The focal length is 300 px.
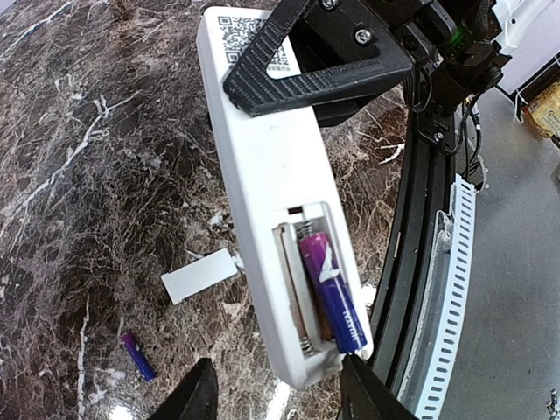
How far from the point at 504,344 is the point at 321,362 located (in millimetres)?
365

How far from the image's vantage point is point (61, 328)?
19.9 centimetres

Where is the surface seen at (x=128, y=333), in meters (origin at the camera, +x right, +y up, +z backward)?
(-0.117, -0.099, -0.211)

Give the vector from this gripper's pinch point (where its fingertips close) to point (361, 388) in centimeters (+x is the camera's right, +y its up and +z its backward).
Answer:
(2.2, 0.6, 2.3)

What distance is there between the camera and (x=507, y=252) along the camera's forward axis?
13.12 inches

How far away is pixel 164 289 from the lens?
0.234m

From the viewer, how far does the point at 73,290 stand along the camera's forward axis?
0.213 metres

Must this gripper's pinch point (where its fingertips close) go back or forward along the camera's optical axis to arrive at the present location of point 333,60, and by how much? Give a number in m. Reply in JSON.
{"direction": "forward", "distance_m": 0.030}

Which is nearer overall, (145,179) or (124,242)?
(124,242)

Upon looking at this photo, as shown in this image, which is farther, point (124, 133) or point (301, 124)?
point (124, 133)

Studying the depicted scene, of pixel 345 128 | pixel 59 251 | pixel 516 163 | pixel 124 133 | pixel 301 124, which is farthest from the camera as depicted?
pixel 516 163

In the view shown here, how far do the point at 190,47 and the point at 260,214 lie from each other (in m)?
0.328

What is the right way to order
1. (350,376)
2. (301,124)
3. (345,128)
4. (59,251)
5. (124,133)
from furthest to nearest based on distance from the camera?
(345,128), (124,133), (59,251), (301,124), (350,376)

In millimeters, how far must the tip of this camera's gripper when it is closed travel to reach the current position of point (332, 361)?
18

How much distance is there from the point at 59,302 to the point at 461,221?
44.5cm

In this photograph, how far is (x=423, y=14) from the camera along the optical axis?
103 mm

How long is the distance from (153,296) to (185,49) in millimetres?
289

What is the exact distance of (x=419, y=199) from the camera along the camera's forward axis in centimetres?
32.4

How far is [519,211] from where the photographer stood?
36.9 cm

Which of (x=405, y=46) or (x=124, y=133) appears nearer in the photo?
(x=405, y=46)

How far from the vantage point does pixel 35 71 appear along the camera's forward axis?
0.271m

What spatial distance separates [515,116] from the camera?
0.472 metres

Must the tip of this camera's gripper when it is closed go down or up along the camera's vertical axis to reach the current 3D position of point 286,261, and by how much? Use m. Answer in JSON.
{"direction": "up", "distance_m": 0.038}

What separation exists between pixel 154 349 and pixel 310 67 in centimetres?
22.9

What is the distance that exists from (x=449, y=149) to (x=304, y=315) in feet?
1.211

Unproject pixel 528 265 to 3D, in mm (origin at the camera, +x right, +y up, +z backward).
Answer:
(389, -83, -338)

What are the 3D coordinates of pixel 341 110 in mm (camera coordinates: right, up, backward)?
(36, 52, -147)
